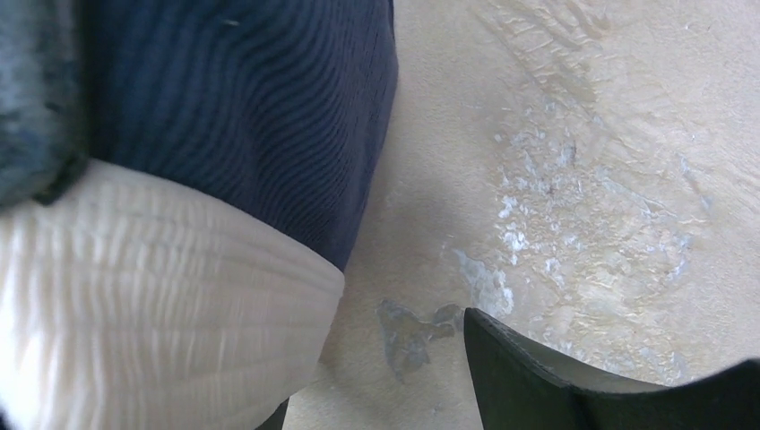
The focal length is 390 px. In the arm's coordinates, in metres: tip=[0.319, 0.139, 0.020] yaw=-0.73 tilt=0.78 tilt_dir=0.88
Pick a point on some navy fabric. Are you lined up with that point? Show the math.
Navy fabric: pixel (241, 87)
Spot straight below the gripper: (381, 309)
Offset right in the picture ≈ -0.016 m
Offset up in the picture ≈ 0.049 m
Picture right, in the arm's axes = (cos(yaw), sin(yaw)) = (cos(-0.73), sin(-0.73)) = (0.745, -0.667)
Picture up, in the arm's axes = (-sin(yaw), cos(yaw)) = (0.667, 0.745)
Move = offset right × picture right + offset up × picture up = -0.016 × (0.745, -0.667) + 0.049 × (0.667, 0.745) = (0.021, 0.047) m
New position = tip + move = (0.319, 0.139) + (0.021, 0.047) = (0.340, 0.186) m
Length of the move = √(0.021² + 0.047²) = 0.051 m
Lined up (within 0.02 m)? 0.051 ≥ 0.02, so no
